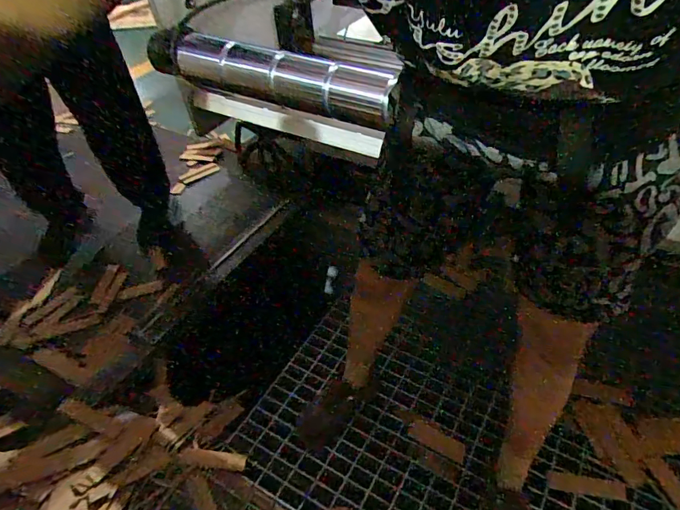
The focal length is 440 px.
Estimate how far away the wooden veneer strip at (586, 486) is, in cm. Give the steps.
Endpoints: (547, 480), (626, 491)
True span ≈ 17.2 cm
Span in pixels = sqrt((626 - 547)^2 + (491 - 480)^2) = 80 px
Distance from the camera = focal length * true span / span in pixels = 440 * 17.2 / 80 = 94.6 cm
